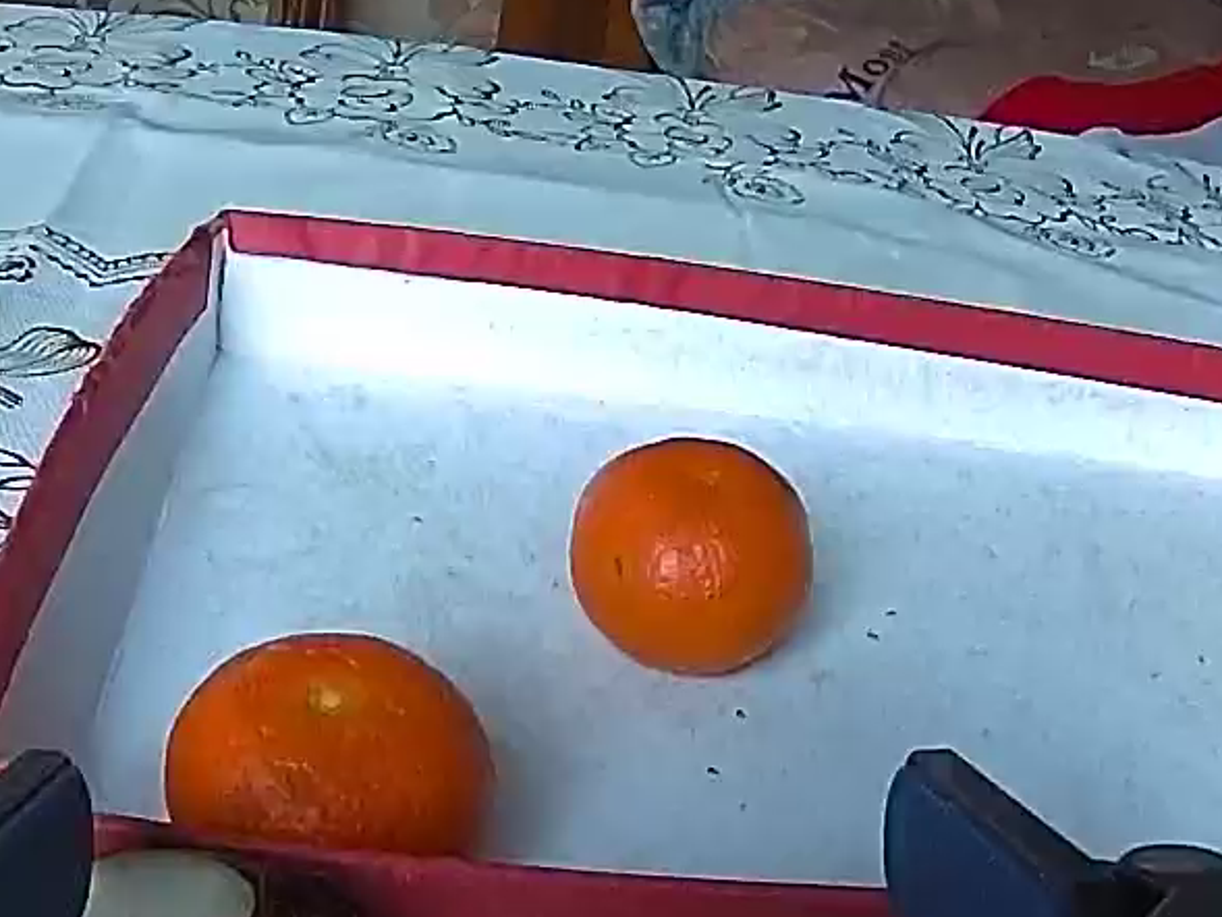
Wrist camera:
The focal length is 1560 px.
Operator: Determine the physical width of the orange at pixel (685, 534). In metres, please. Leave out the unit.
Robot: 0.042
Operator: How much distance separates the camera from the orange at pixel (685, 534), in metres? Leave out the unit.
Robot: 0.262
